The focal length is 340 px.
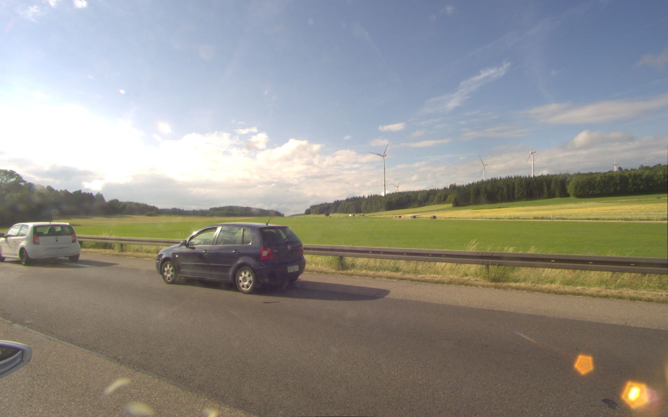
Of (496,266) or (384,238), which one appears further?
(384,238)

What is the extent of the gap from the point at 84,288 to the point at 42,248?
6.36 m

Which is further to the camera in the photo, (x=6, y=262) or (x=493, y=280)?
(x=6, y=262)

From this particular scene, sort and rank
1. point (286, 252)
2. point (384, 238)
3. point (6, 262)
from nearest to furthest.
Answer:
point (286, 252)
point (6, 262)
point (384, 238)

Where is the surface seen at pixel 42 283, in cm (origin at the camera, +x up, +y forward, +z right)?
(-159, 829, -709)

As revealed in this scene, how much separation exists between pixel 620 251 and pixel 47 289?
1367 inches

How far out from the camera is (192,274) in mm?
7824

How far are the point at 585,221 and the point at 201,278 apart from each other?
85092 millimetres

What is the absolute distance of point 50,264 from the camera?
12.0 metres

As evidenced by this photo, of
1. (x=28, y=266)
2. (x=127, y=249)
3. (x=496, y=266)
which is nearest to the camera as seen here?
(x=496, y=266)

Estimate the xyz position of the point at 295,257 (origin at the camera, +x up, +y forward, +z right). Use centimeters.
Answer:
(-91, 754, -86)

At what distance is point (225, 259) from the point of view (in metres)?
7.26

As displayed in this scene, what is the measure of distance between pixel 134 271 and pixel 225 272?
4453 mm

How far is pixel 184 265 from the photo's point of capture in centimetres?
791

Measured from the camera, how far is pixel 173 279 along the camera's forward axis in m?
8.12

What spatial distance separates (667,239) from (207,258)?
151 feet

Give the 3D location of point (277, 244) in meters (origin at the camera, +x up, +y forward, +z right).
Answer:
(-0.58, 7.10, -1.18)

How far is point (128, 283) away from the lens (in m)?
8.18

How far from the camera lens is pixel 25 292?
7.11 m

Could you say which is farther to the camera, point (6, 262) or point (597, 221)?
point (597, 221)

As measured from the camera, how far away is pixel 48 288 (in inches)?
302

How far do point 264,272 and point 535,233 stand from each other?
177ft

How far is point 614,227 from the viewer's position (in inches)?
2267
